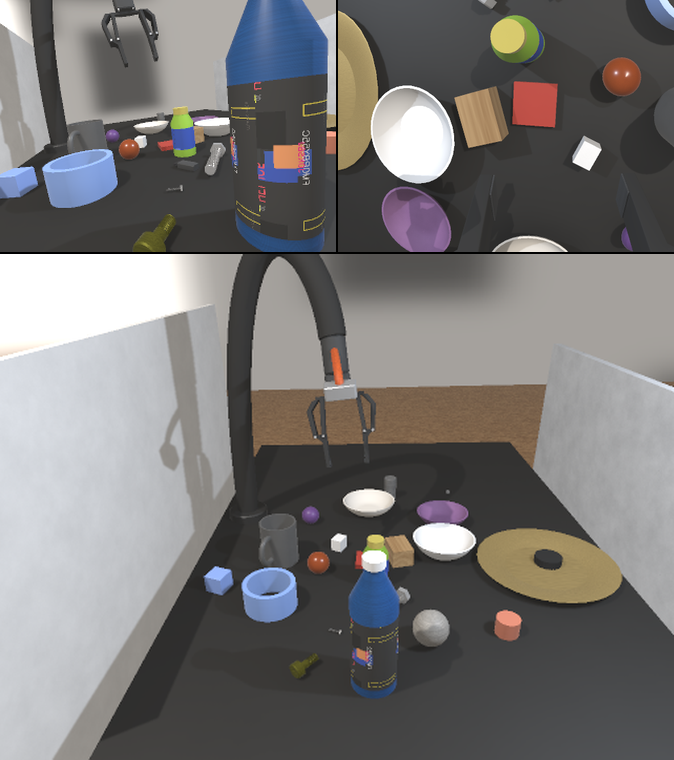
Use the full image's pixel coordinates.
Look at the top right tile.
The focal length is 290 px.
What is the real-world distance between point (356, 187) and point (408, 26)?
0.890 ft

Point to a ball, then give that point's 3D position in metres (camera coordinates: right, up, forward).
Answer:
(621,76), at (0.116, 0.050, 0.278)

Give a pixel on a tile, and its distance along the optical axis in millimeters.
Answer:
[534, 104], 337 millimeters

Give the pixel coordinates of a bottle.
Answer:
(517, 40)

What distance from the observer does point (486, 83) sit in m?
0.35

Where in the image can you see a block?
(481, 116)

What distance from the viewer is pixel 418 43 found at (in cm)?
36.5

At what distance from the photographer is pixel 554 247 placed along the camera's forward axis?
1.213 feet

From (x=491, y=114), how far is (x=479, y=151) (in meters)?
0.07

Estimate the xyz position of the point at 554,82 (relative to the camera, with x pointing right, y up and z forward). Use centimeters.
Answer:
(5.7, 5.1, 33.6)

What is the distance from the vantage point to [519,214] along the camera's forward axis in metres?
0.38

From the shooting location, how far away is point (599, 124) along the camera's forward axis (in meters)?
0.33

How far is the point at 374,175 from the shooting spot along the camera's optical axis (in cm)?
42.5

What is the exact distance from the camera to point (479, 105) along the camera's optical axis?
0.33 m

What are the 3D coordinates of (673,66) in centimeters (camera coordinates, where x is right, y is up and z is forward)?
(19.5, 7.0, 30.0)

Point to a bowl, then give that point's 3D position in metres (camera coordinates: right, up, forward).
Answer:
(412, 134), at (-0.128, -0.011, 0.388)

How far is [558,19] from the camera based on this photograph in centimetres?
32.0
